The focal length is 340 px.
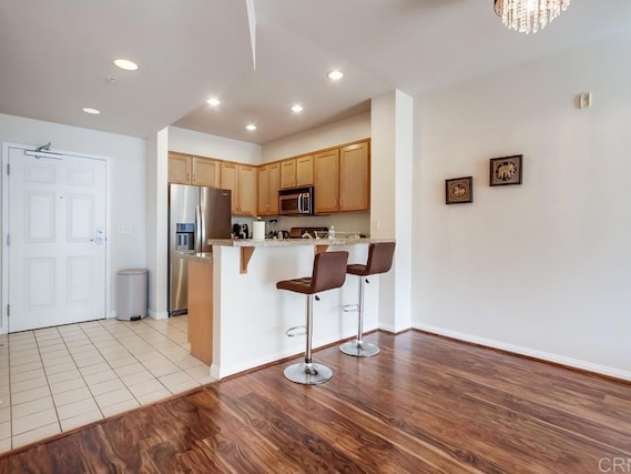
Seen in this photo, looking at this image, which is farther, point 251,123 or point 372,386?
point 251,123

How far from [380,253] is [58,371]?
2823mm

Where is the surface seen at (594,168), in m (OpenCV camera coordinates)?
(2.23, -0.55, 2.73)

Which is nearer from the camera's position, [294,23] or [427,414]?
[427,414]

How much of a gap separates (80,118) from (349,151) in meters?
3.08

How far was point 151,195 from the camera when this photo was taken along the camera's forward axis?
4.37m

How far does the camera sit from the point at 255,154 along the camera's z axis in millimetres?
5957

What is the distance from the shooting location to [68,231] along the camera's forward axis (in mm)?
3987

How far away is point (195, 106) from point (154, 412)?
8.85 feet

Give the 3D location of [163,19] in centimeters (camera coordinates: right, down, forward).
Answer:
(-88, -126, 196)

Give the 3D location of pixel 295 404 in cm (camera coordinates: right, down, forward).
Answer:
(-13, 108, 219)

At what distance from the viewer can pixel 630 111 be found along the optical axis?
258cm

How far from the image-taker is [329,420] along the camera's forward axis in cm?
202

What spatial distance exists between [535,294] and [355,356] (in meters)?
1.70

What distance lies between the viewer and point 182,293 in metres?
4.39

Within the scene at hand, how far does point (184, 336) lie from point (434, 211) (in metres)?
2.98

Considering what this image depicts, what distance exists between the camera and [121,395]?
2.29m

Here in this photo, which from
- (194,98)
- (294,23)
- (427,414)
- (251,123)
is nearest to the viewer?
(427,414)

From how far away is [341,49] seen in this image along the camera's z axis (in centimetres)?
282

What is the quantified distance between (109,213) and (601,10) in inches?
201

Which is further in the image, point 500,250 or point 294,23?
point 500,250

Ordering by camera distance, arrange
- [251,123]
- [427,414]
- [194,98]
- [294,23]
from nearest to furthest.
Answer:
[427,414] < [294,23] < [194,98] < [251,123]

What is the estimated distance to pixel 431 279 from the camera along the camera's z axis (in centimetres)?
374
